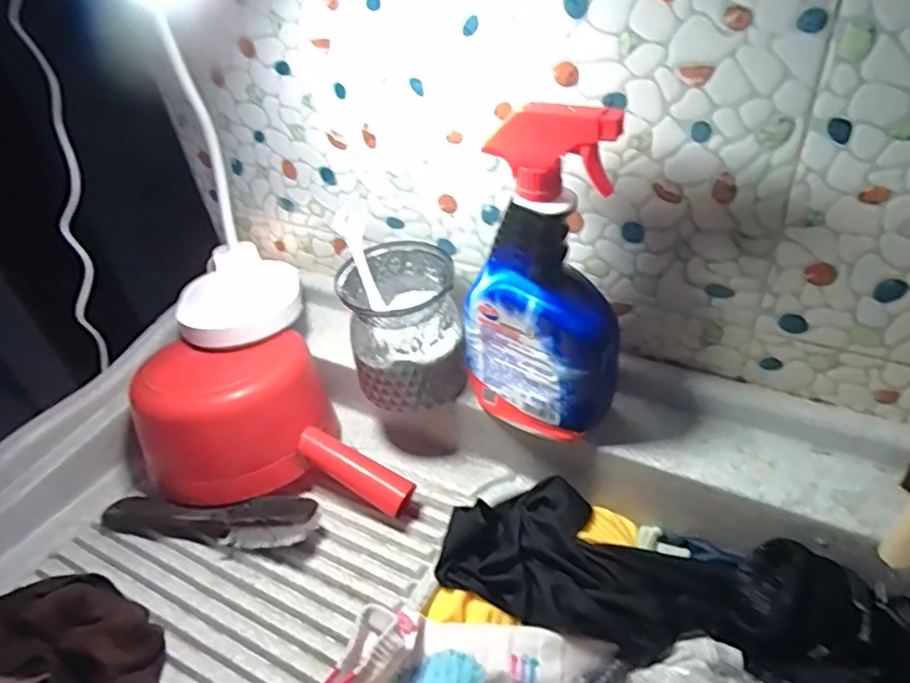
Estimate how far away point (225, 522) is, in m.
0.56
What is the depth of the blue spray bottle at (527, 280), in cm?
50.5
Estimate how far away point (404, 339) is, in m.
0.55
